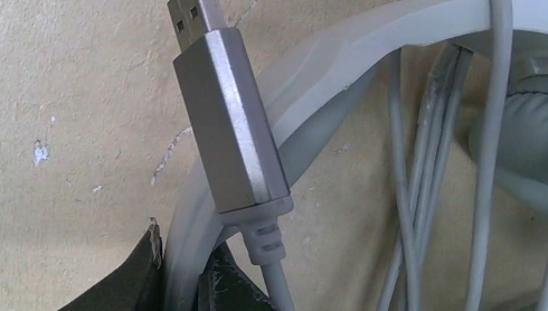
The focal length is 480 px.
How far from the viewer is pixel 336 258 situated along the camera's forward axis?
0.196 m

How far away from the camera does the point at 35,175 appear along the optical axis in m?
0.157

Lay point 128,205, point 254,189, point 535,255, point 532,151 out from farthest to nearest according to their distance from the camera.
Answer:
point 535,255 > point 128,205 > point 532,151 > point 254,189

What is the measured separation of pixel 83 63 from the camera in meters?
0.152

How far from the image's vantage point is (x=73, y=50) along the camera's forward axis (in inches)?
5.93

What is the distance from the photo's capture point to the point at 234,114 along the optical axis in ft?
0.280

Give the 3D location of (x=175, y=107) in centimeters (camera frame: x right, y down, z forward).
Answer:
(-3.5, -1.7, 16.4)

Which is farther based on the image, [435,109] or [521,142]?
[435,109]

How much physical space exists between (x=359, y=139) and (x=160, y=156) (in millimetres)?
74

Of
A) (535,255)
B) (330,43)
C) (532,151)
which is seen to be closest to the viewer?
(330,43)

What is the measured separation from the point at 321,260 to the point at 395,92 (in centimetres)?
7.0

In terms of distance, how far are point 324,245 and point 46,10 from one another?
132 millimetres

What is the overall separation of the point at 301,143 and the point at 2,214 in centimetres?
11.2

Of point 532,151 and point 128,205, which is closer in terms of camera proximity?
point 532,151

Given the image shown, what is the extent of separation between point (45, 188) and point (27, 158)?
1.2cm

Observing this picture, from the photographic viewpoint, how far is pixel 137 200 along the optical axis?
6.65 inches

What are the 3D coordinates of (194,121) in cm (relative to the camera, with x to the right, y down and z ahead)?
(-1.5, -0.7, 9.1)

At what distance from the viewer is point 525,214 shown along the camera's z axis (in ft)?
0.699

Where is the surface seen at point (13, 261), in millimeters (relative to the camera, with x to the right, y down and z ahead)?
(-94, 38, 162)

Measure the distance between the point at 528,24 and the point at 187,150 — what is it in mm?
107

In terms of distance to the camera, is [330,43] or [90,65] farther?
[90,65]

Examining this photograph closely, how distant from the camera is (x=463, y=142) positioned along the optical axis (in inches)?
7.75

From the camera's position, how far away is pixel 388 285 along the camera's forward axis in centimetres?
19.9
